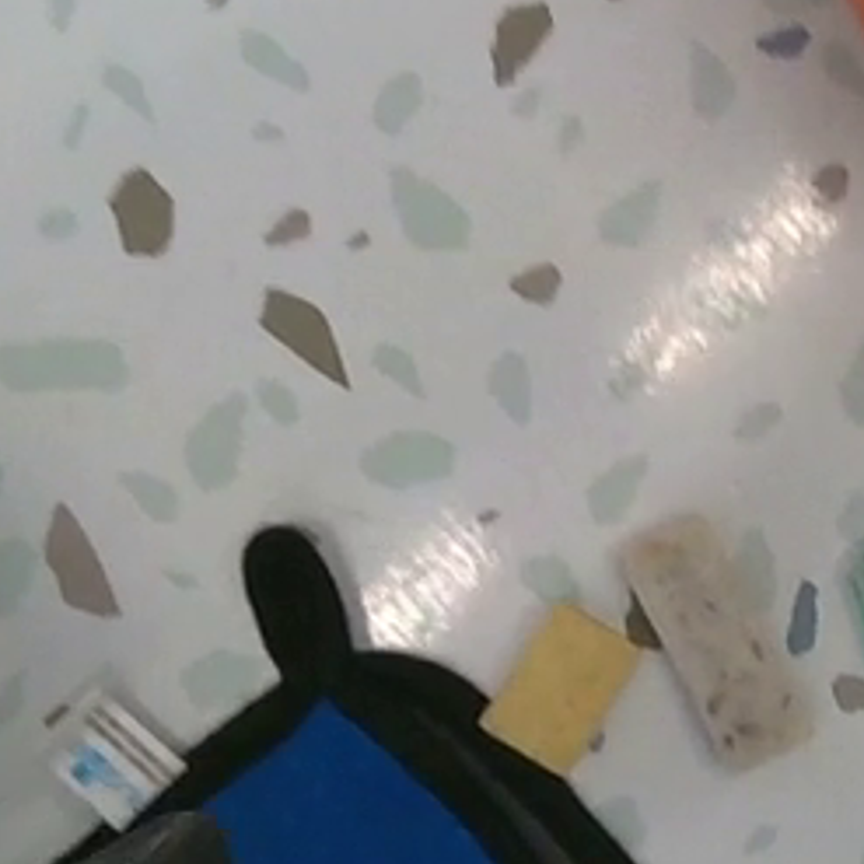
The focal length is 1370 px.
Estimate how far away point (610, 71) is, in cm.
29.3
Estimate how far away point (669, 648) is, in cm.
29.3
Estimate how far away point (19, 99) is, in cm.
30.0
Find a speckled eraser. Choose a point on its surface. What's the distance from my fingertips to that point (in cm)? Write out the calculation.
Where the fingertips would meet: pixel (555, 841), depth ≈ 14.8 cm
Speckled eraser: pixel (736, 676), depth ≈ 29.2 cm
Ahead = object depth - fingertip depth = 29.2 - 14.8 = 14.4 cm
Right of the fingertips ≈ 3.1 cm
Down from the fingertips ≈ -1.1 cm
Distance = sqrt(ahead^2 + right^2 + down^2) = sqrt(14.4^2 + 3.1^2 + (-1.1)^2) = 14.8 cm
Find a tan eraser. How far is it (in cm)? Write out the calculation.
Location: (575, 666)
Edge pixels: (522, 753), (600, 624)
Size in pixels = sqrt((600 - 522)^2 + (753 - 624)^2) = 151 px
Real size ≈ 3.2 cm
Depth = focal length * real size / size in pixels = 1370 * 3.2 / 151 = 29.0 cm
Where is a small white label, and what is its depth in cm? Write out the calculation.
Location: (106, 760)
Edge pixels: (69, 722), (152, 798)
Size in pixels = sqrt((152 - 69)^2 + (798 - 722)^2) = 113 px
Real size ≈ 2.5 cm
Depth = focal length * real size / size in pixels = 1370 * 2.5 / 113 = 30.3 cm
